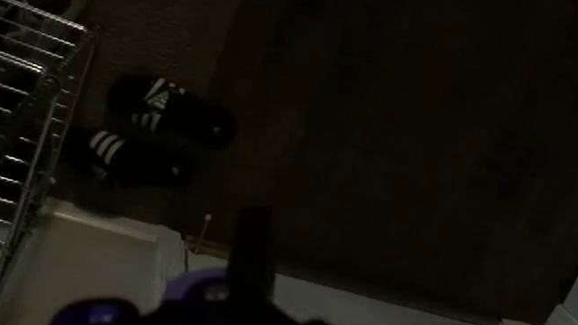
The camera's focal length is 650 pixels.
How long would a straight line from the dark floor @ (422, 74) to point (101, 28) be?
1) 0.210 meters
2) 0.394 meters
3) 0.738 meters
3) 0.738 meters
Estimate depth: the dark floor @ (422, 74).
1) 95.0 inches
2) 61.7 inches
2) 61.7 inches
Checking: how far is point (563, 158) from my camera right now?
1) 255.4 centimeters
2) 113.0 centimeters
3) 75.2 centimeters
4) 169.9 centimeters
4) 169.9 centimeters
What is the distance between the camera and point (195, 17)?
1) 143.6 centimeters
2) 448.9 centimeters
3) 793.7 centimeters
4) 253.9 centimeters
1) 143.6 centimeters
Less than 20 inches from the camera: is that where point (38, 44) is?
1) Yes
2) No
2) No
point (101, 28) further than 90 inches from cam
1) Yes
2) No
2) No
